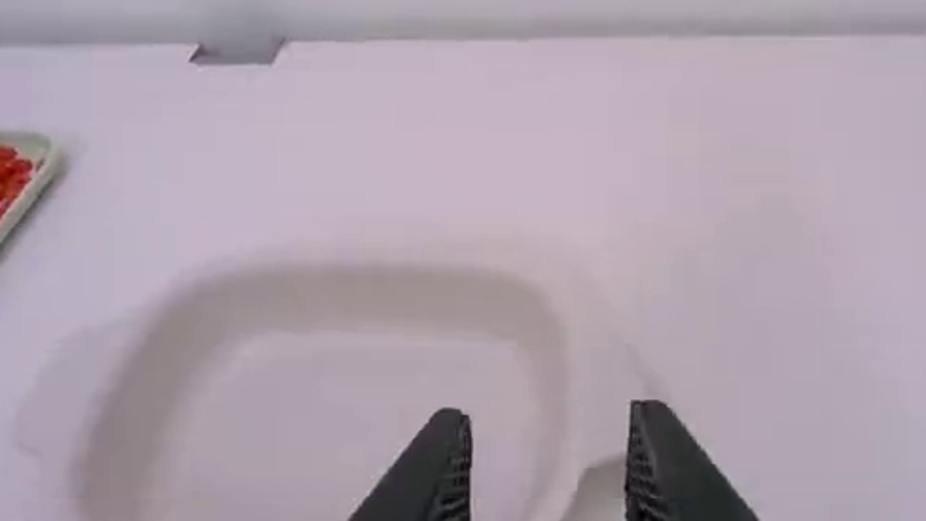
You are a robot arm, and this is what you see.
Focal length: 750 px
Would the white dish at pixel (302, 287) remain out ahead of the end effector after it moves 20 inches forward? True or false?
false
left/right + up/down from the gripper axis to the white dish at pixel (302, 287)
12 centimeters to the left, then 12 centimeters down
